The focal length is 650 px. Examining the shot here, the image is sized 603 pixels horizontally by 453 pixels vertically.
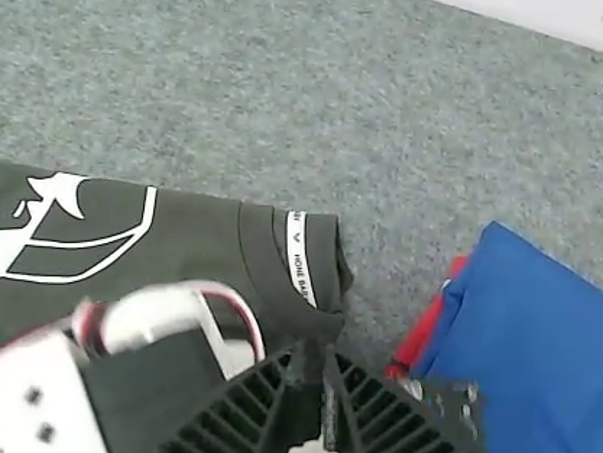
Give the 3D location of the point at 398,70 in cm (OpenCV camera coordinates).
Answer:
(7.2, -11.6, 48.4)

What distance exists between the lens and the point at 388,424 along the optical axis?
107 millimetres

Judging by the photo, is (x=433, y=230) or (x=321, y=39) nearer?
(x=433, y=230)

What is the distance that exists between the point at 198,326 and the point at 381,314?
0.250 metres

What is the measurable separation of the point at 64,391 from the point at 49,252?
237 mm

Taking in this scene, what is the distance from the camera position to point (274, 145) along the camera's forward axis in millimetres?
425

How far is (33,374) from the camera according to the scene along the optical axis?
13.5 centimetres

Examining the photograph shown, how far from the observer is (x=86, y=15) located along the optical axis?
0.440m

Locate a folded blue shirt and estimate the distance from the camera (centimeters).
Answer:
(554, 371), 33.8 centimeters

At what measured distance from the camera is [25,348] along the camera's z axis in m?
0.138

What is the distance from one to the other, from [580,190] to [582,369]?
0.576ft

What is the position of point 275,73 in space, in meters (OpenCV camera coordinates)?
(-0.017, -0.104, 0.454)

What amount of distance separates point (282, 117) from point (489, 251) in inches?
6.45

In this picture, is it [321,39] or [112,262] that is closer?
[112,262]

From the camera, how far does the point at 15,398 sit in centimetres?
13.4

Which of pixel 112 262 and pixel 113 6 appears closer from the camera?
pixel 112 262

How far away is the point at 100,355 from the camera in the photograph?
142 mm

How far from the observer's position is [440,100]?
48.0 centimetres
